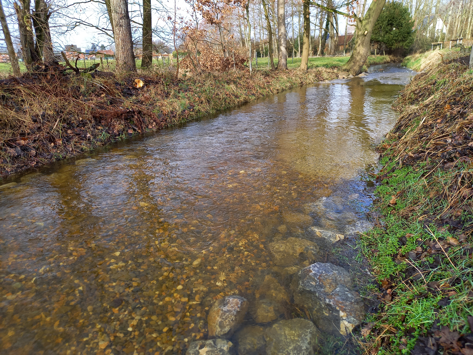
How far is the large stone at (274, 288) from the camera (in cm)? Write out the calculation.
Endpoints: (255, 296), (289, 296)
True size ≈ 25.4 cm
Apparent size = 289 - 255 = 34 px
Focal length ≈ 340 px
Depth = focal length × true size / apparent size = 340 × 25.4 / 34 = 254.0 cm
